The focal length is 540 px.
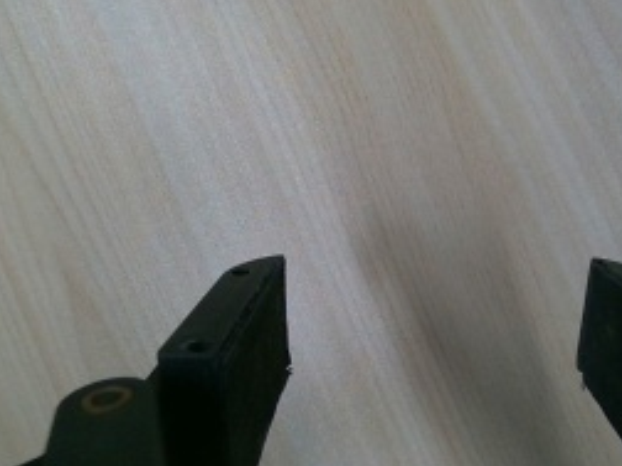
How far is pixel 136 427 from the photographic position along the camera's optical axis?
0.208 ft

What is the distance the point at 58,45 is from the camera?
0.155m

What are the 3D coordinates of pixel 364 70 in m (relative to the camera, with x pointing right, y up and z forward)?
(0.014, 0.041, 0.137)

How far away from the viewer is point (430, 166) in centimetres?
13.5

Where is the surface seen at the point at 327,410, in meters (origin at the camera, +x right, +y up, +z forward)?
(0.005, -0.048, 0.145)

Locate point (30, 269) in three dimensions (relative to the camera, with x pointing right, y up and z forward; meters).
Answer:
(-0.078, -0.011, 0.161)

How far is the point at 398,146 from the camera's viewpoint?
13.6 centimetres

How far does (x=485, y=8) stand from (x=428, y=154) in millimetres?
38

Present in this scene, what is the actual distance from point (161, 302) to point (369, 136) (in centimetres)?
7.2

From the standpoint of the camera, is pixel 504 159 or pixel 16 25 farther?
pixel 16 25

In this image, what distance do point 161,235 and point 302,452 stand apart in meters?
0.071

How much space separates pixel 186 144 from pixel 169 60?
0.073 feet

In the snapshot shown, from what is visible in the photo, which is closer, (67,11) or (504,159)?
(504,159)

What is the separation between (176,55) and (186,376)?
103mm

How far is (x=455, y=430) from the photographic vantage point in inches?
5.42

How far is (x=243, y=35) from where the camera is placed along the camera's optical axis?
143 millimetres

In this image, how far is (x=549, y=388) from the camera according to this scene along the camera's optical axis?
0.132 m

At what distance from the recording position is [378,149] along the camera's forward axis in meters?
0.138

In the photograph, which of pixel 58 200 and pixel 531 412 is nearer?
pixel 531 412

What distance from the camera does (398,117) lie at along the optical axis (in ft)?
0.446

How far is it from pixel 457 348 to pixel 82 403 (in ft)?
0.311
